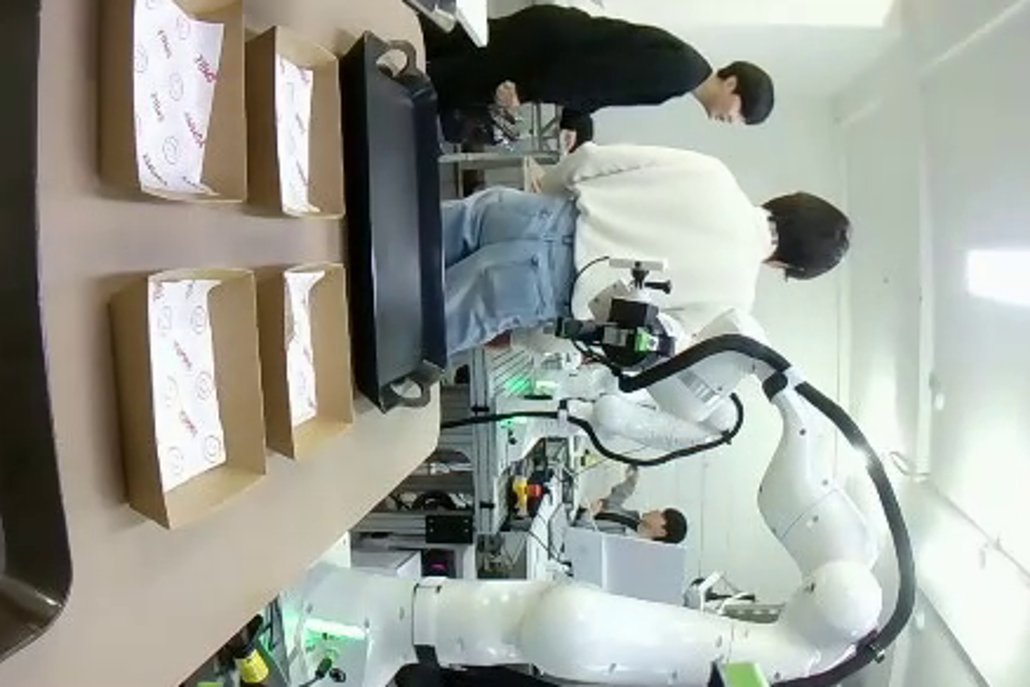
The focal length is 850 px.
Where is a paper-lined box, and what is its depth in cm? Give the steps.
Position in the image: (182, 323)
Endpoints: (181, 272), (198, 516)
Apparent size = √((198 − 181)² + (516 − 272)²) = 245 px
Actual size ≈ 15.3 cm
Depth = focal length × actual size / apparent size = 850 × 15.3 / 245 = 53.1 cm
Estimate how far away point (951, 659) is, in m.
3.446
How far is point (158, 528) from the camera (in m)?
0.492
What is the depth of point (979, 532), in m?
3.243
